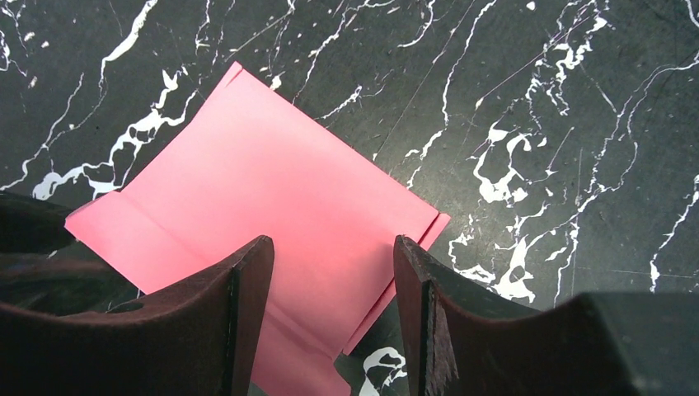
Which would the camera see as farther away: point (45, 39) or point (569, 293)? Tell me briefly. My answer is point (45, 39).
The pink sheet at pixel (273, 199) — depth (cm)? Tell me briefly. Around 16.0 centimetres.
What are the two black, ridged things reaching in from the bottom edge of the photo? They are the two fingers of the gripper.
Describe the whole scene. A pink item with folded edges, which looks like a cardboard box or sheet, lies on a dark marble-patterned surface with white veins. Two black gripper fingers reach in from the bottom over the pink item. A blurry dark shape is also visible at the left edge.
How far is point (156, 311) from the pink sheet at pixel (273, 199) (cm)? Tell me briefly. About 9.3 centimetres, straight-line.
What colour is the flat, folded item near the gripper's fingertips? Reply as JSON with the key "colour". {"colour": "pink"}
